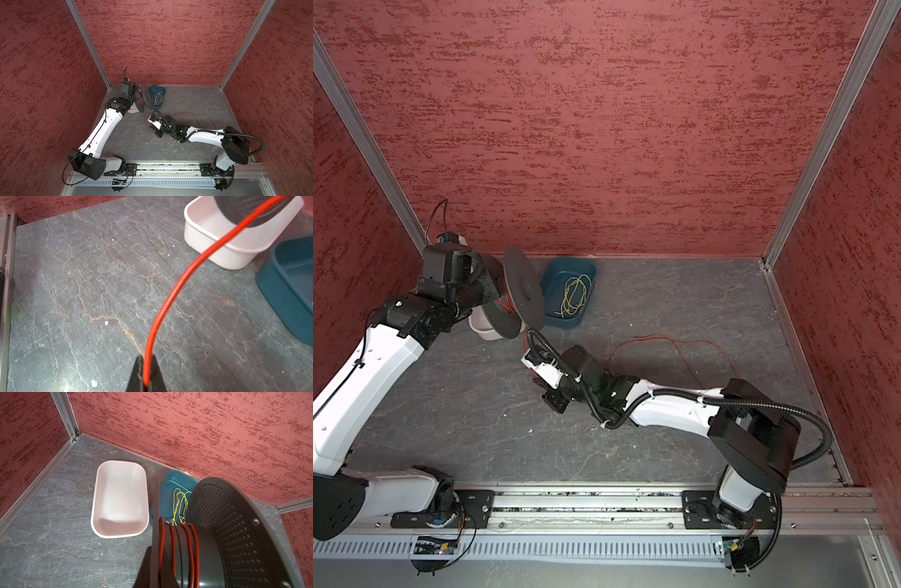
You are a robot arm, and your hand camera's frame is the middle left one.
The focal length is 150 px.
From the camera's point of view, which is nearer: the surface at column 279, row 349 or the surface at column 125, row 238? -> surface at column 279, row 349
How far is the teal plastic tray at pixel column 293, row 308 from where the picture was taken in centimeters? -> 23.4
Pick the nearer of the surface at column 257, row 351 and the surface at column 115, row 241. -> surface at column 257, row 351
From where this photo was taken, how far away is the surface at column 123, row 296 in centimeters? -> 27.5
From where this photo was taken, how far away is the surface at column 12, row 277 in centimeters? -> 28.3
